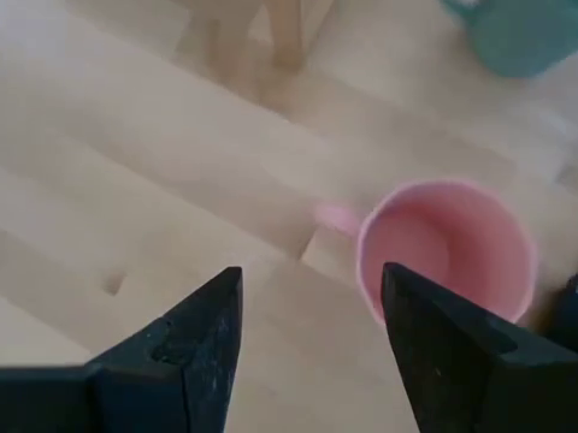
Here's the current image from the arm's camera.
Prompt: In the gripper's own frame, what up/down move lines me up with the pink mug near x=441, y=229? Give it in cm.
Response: 5cm down

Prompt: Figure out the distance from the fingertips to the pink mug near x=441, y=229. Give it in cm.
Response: 20cm

